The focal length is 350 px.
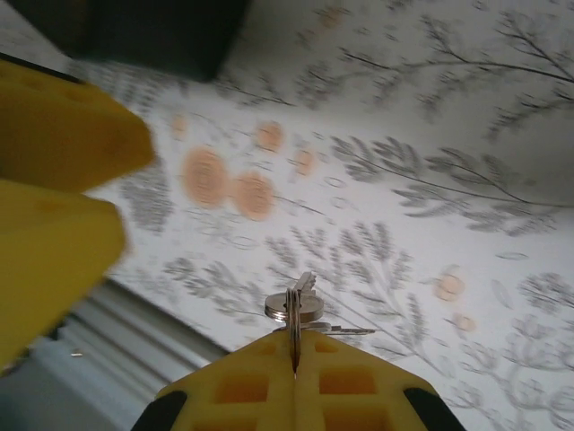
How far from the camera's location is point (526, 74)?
0.143m

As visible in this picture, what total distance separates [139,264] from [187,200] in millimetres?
80

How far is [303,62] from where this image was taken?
0.189 meters

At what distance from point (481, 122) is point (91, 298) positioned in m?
0.338

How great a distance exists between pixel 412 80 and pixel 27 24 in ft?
1.111

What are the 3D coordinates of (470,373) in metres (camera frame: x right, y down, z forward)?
(0.090, 0.079, 0.172)

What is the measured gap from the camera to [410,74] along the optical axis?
6.46 inches

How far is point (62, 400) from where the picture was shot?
1.260 ft

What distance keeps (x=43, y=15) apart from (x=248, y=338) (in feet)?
0.685

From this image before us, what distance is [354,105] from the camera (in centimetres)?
17.9

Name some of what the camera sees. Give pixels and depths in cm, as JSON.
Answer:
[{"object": "key", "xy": [296, 310], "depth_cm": 8.8}]

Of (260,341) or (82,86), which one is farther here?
(82,86)

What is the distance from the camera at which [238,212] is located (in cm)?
22.6

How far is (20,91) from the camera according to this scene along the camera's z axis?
4.16 inches

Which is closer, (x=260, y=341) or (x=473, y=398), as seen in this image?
(x=260, y=341)

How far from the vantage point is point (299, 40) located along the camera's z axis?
188mm

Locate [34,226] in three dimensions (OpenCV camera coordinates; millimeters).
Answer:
(-49, 2, 66)

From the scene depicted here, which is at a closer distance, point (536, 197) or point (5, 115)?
point (5, 115)
